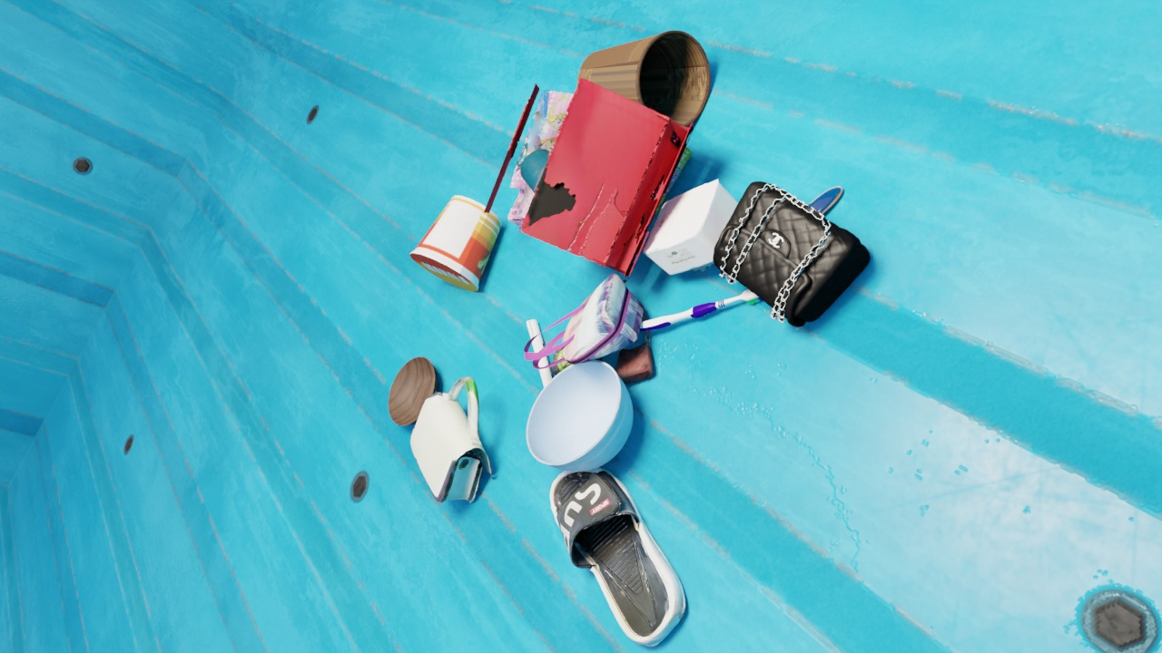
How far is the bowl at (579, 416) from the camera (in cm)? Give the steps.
Endpoints: (579, 363), (579, 471)
True size ≈ 13.9 cm
Apparent size = 471 - 363 = 108 px
Focal length ≈ 830 px
Distance from the camera = focal length * true size / apparent size = 830 * 13.9 / 108 = 106.8 cm
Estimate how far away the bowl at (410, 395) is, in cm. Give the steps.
Endpoints: (430, 361), (391, 419)
True size ≈ 11.6 cm
Apparent size = sqrt((430 - 391)^2 + (419 - 361)^2) = 70 px
Distance from the camera = focal length * true size / apparent size = 830 * 11.6 / 70 = 137.5 cm
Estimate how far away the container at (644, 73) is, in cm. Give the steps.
Endpoints: (587, 56), (703, 109)
True size ≈ 18.6 cm
Apparent size = sqrt((703 - 587)^2 + (109 - 56)^2) = 128 px
Distance from the camera = focal length * true size / apparent size = 830 * 18.6 / 128 = 120.6 cm
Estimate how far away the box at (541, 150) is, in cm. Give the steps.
Endpoints: (558, 91), (508, 220)
True size ≈ 22.5 cm
Apparent size = sqrt((558 - 508)^2 + (220 - 91)^2) = 138 px
Distance from the camera = focal length * true size / apparent size = 830 * 22.5 / 138 = 135.3 cm
